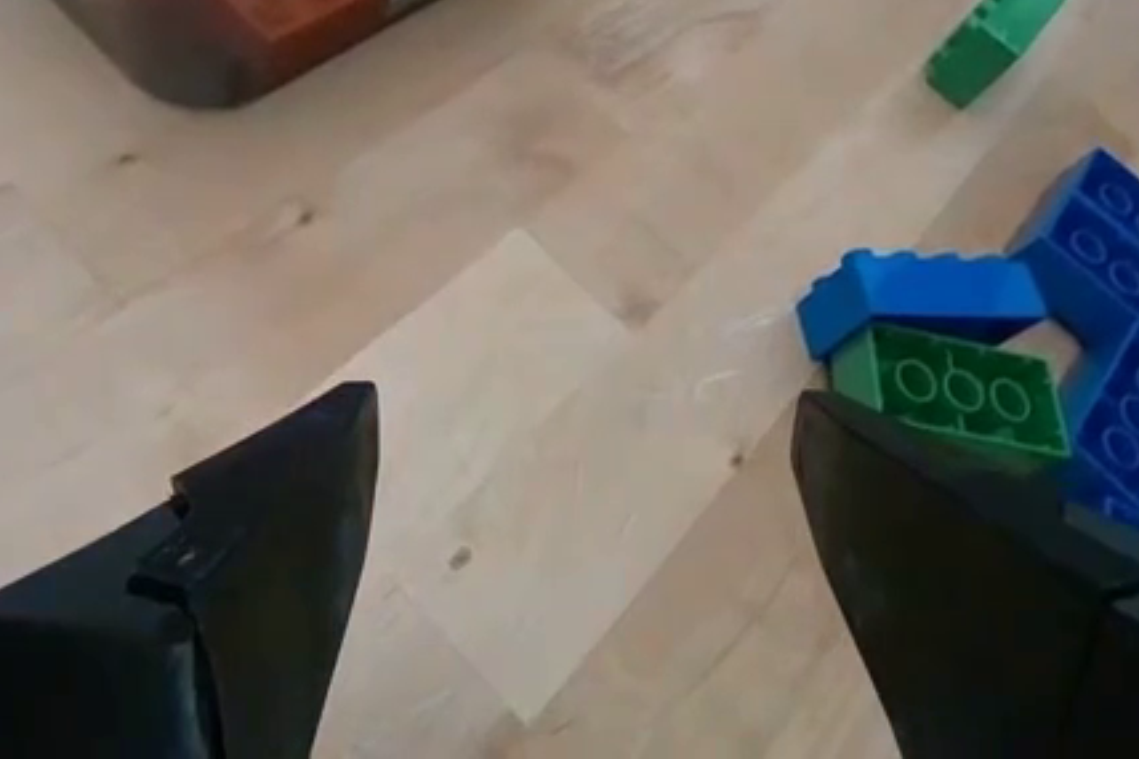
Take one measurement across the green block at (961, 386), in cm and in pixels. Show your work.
Physical size: about 7.1 cm
Opposite edges: (852, 341), (1066, 430)
Size in the image = sqrt((1066 - 852)^2 + (430 - 341)^2) = 232 px
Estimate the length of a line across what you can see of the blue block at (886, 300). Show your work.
Physical size: about 7.2 cm
Opposite edges: (798, 310), (1034, 285)
Size in the image = sqrt((1034 - 798)^2 + (310 - 285)^2) = 237 px
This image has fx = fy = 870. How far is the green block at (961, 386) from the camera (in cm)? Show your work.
Depth = focal length * physical size / size in the image = 870 * 7.1 / 232 = 26.6 cm
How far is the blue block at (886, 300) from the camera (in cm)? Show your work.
Depth = focal length * physical size / size in the image = 870 * 7.2 / 237 = 26.4 cm
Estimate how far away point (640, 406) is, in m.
0.247
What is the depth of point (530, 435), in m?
0.235
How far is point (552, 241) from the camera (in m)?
0.266
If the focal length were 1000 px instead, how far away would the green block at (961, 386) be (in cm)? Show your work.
Depth = focal length * physical size / size in the image = 1000 * 7.1 / 232 = 30.6 cm
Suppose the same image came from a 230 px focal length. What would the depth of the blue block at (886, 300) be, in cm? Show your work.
Depth = focal length * physical size / size in the image = 230 * 7.2 / 237 = 7.0 cm
